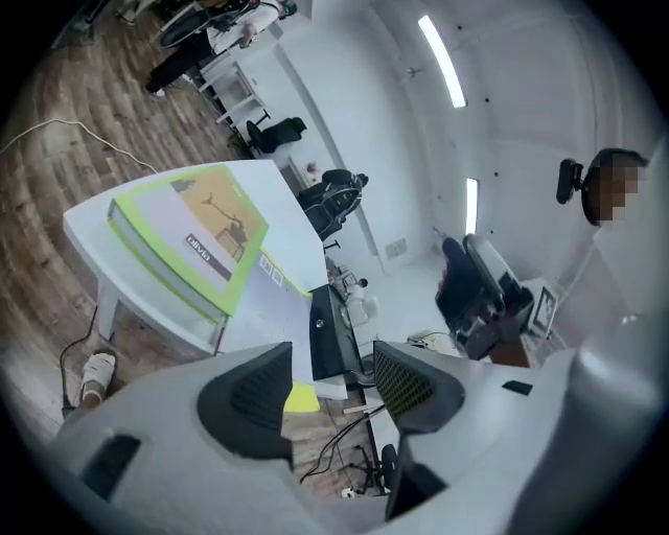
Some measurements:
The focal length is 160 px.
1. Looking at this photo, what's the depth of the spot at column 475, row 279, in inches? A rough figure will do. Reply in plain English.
From the lens, the spot at column 475, row 279 is about 7 inches away.
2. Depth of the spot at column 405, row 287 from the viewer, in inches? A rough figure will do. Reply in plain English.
From where the picture was taken, the spot at column 405, row 287 is about 146 inches away.
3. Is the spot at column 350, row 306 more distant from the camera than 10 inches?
Yes
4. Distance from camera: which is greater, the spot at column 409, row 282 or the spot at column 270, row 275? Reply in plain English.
Checking the spot at column 409, row 282 against the spot at column 270, row 275, the farther from the camera turns out to be the spot at column 409, row 282.
